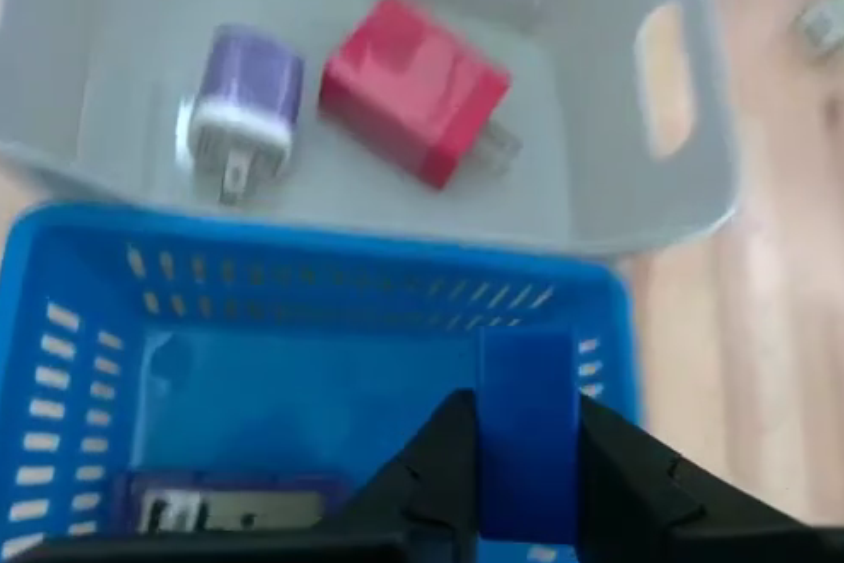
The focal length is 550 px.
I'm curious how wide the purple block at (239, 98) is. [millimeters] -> 31 millimeters.
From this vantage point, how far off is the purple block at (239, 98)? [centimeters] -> 16.6 centimeters.
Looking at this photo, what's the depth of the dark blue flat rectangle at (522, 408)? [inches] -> 3.7 inches.
